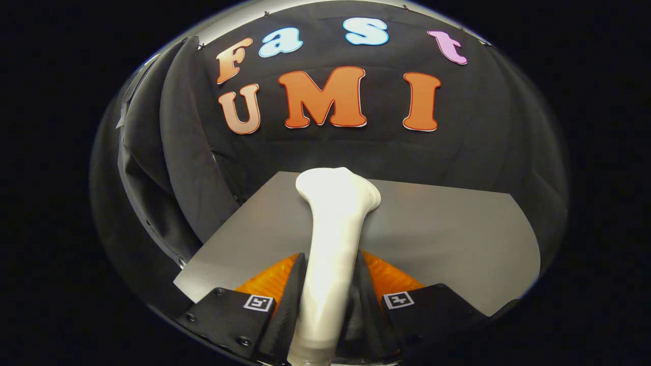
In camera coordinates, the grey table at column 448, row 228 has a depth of 20.9 cm.
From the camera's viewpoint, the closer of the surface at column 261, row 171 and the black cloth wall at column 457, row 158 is the black cloth wall at column 457, row 158.
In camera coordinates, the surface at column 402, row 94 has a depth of 55.9 cm.
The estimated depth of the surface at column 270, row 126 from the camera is 76.7 cm.
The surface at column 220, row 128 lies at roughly 82.2 cm from the camera.
